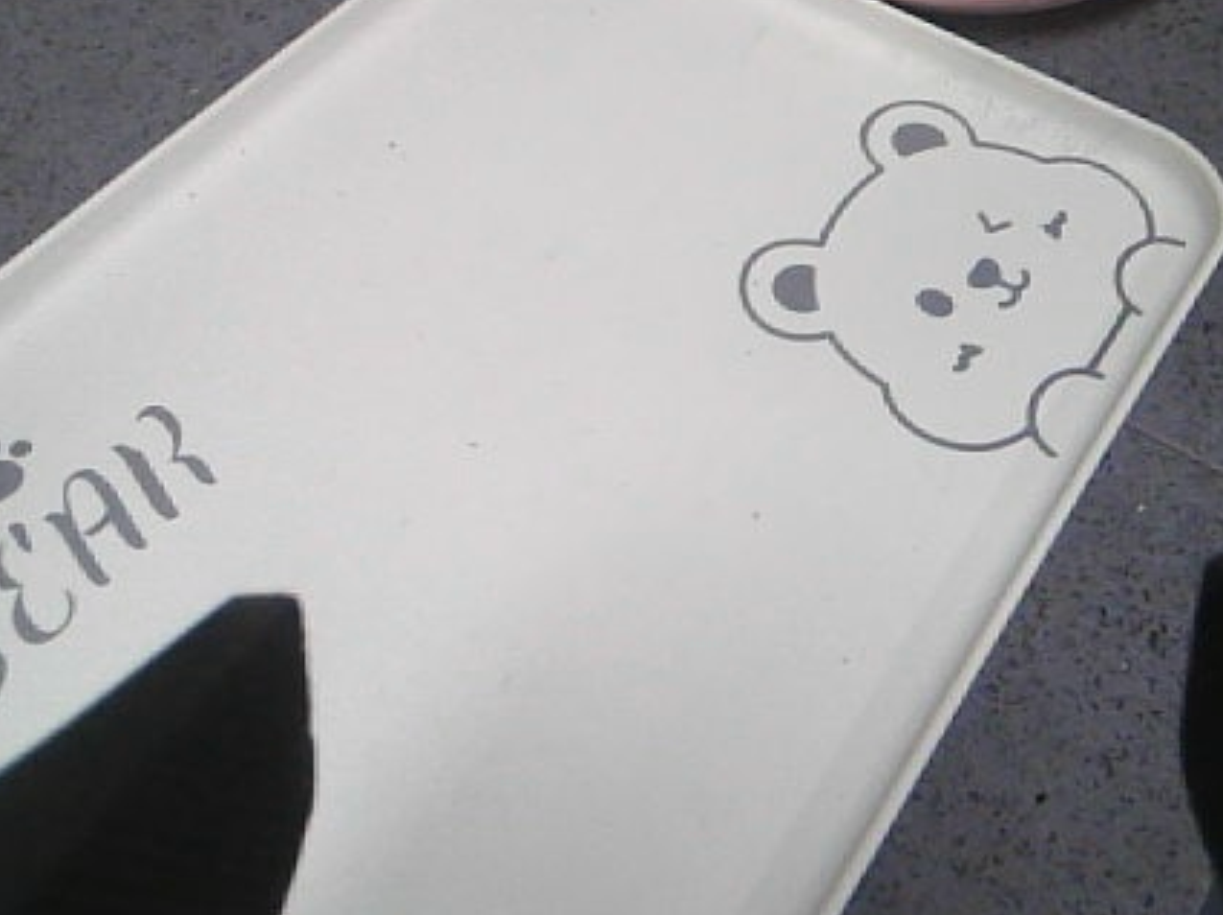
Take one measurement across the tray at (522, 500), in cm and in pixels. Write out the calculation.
Physical size: about 26.5 cm
Opposite edges: (55, 229), (934, 739)
Apparent size = sqrt((934 - 55)^2 + (739 - 229)^2) = 1016 px
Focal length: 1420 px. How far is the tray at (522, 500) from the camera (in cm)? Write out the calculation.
Distance = focal length * physical size / apparent size = 1420 * 26.5 / 1016 = 37.0 cm
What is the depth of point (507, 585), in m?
0.340
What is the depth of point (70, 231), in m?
0.388
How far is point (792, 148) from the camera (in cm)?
42.9
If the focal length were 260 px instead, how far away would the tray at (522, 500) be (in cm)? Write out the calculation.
Distance = focal length * physical size / apparent size = 260 * 26.5 / 1016 = 6.8 cm
